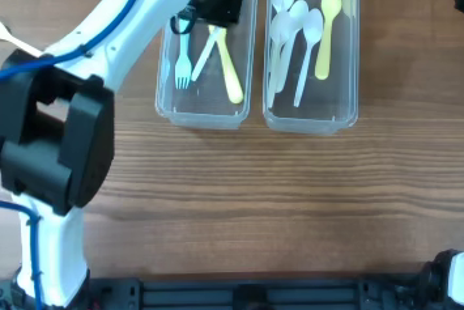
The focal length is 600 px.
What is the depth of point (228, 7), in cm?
77.5
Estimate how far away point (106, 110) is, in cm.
47.4
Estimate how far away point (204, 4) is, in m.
0.740
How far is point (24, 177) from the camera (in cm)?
50.9
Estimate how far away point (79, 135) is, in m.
0.473
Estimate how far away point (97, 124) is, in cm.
46.7
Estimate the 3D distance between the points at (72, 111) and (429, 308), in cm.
52.6
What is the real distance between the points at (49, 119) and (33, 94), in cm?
2.6
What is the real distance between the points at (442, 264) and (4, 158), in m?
0.515
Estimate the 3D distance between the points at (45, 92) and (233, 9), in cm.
32.2
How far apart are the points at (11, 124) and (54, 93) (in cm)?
4.4
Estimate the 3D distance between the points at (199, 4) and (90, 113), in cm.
30.6
